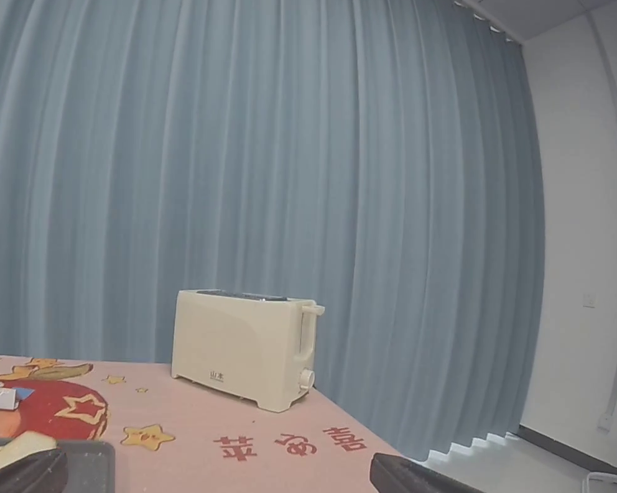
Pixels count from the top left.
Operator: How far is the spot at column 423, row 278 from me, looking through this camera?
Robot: 1.520 m.
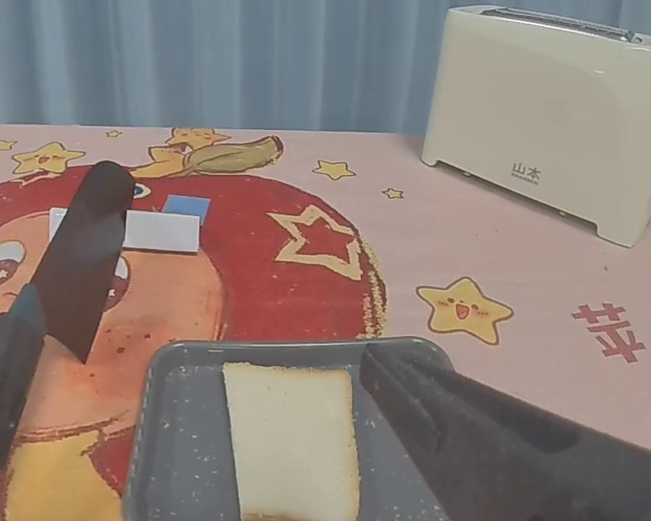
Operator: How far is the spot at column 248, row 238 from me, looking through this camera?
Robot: 0.340 m.
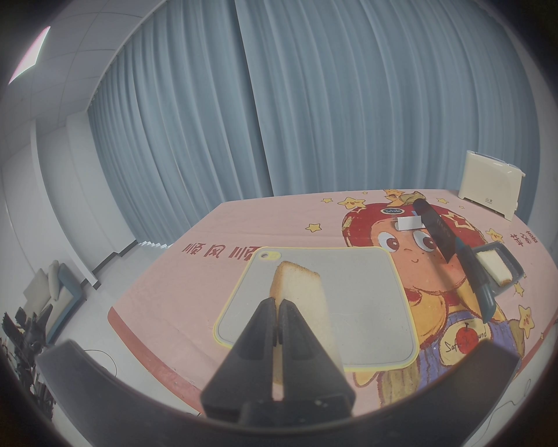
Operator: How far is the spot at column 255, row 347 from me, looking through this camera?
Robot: 0.053 m.
